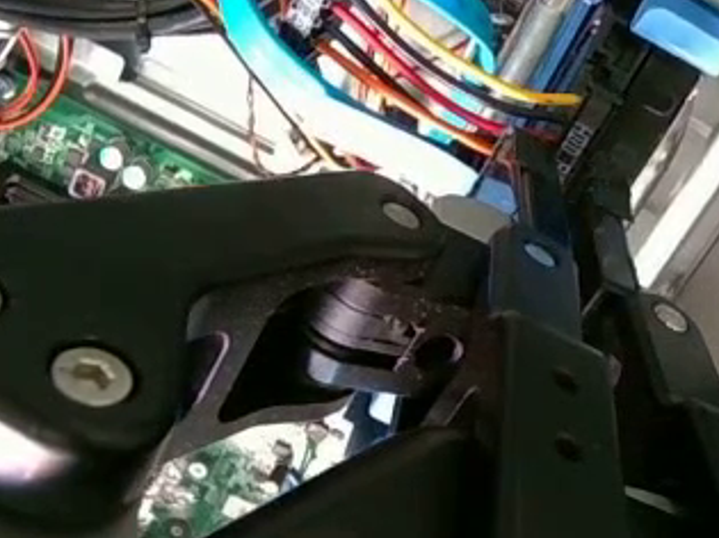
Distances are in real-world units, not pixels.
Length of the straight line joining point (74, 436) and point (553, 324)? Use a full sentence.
Between point (74, 436) and point (553, 324), the distance is 5.8 centimeters.
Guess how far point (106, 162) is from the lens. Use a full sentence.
Seen from the camera, point (106, 162) lies at a depth of 32.9 centimeters.
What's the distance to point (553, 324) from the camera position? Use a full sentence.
Seen from the camera, point (553, 324) lies at a depth of 10.6 centimeters.
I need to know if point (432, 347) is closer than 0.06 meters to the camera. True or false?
False
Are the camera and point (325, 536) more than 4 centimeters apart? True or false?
True
